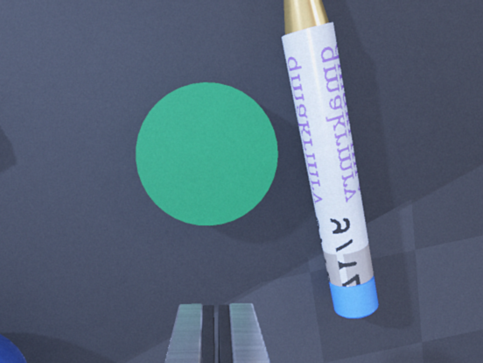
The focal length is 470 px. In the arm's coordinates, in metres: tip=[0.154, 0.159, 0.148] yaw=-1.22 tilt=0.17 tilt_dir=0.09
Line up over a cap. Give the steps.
Cap: at (206, 153)
Spot straight below the gripper: (207, 266)
Gap right in the picture ≈ 0.000 m
Gap up in the picture ≈ 0.040 m
Picture right, in the arm's axes = (cos(yaw), sin(yaw)) = (cos(-1.22), sin(-1.22)) = (0.344, -0.939)
Picture up, in the arm's axes = (-sin(yaw), cos(yaw)) = (0.939, 0.344)
Move = gap right × picture right + gap up × picture up = 0.000 × (0.344, -0.939) + 0.040 × (0.939, 0.344) = (0.038, 0.014) m
Target = tip + move = (0.154, 0.159) + (0.038, 0.014) = (0.192, 0.173) m
Length of the move = √(0.038² + 0.014²) = 0.040 m
Already lined up (within 0.02 m)? 0.040 ≥ 0.02, so no
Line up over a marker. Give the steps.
Marker: at (329, 155)
Spot straight below the gripper: (207, 266)
Gap right in the picture ≈ 0.034 m
Gap up in the picture ≈ 0.039 m
Picture right, in the arm's axes = (cos(yaw), sin(yaw)) = (cos(-1.22), sin(-1.22)) = (0.344, -0.939)
Picture up, in the arm's axes = (-sin(yaw), cos(yaw)) = (0.939, 0.344)
Move = gap right × picture right + gap up × picture up = 0.034 × (0.344, -0.939) + 0.039 × (0.939, 0.344) = (0.048, -0.019) m
Target = tip + move = (0.154, 0.159) + (0.048, -0.019) = (0.202, 0.140) m
Length of the move = √(0.048² + (-0.019)²) = 0.052 m
Already lined up (within 0.02 m)? 0.052 ≥ 0.02, so no
